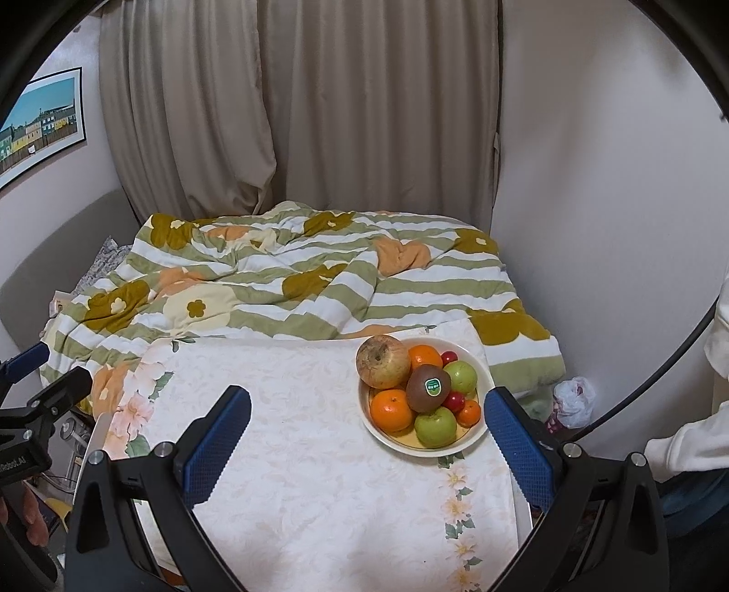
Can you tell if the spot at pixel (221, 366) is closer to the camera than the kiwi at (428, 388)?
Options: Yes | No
No

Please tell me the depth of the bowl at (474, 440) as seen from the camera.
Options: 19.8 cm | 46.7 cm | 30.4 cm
30.4 cm

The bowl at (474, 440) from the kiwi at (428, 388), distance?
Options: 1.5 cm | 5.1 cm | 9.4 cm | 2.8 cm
9.4 cm

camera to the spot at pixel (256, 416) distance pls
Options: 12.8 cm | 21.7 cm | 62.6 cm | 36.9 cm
36.9 cm

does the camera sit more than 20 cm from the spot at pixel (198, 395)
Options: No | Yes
Yes

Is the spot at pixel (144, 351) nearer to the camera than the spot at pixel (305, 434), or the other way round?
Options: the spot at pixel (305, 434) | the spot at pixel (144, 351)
the spot at pixel (305, 434)

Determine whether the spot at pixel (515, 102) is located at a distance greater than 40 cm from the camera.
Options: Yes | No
Yes

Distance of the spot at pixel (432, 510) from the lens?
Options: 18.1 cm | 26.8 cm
26.8 cm

